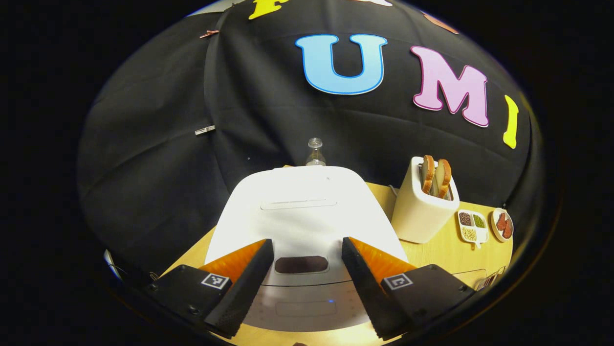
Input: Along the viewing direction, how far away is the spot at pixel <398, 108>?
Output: about 426 mm
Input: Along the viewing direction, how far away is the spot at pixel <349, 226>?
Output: about 181 mm
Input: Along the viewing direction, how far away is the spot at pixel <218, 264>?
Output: about 84 mm
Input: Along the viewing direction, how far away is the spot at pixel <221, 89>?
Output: about 574 mm
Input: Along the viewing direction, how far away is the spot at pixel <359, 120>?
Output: about 505 mm
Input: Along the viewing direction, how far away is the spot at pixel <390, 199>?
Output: about 462 mm
